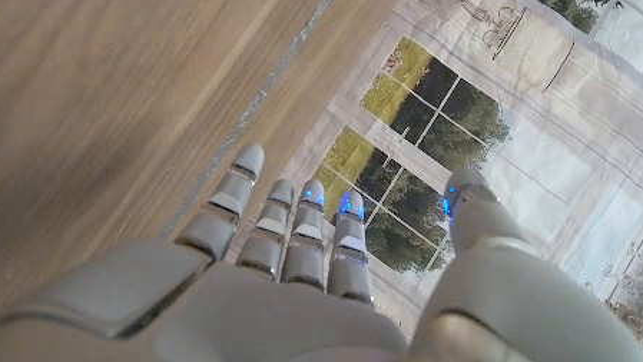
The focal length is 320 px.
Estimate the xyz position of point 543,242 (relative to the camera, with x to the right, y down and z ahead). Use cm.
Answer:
(39.6, 10.2, 53.6)

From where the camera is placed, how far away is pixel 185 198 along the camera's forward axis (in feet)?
1.002

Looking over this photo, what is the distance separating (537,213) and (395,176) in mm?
260

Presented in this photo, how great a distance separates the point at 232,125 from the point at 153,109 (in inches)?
4.12

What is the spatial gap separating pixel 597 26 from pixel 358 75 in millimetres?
446

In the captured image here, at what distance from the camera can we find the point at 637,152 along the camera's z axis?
54.3 cm

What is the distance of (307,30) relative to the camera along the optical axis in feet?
1.093

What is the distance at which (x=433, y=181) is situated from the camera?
0.561 meters

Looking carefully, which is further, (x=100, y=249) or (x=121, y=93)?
(x=100, y=249)

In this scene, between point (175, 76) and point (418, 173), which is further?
point (418, 173)

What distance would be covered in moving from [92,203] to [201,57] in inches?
4.17

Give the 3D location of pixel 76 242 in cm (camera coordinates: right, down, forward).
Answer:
(-15.3, 3.7, 20.7)

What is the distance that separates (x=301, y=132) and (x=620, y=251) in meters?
0.599

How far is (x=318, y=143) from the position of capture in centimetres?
57.7

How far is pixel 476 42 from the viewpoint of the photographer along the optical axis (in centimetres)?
59.0

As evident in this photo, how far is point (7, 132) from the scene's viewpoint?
13.7 centimetres

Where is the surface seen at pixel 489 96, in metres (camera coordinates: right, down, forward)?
(0.307, -0.140, 0.574)

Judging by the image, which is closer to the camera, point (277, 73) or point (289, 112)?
point (277, 73)

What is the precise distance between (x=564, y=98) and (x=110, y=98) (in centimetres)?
68.0

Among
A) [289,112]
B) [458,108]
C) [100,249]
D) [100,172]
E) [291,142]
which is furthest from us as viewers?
[458,108]

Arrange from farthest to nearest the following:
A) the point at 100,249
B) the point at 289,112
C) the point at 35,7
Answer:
the point at 289,112
the point at 100,249
the point at 35,7

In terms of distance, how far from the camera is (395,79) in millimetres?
588

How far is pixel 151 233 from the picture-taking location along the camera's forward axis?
286 mm
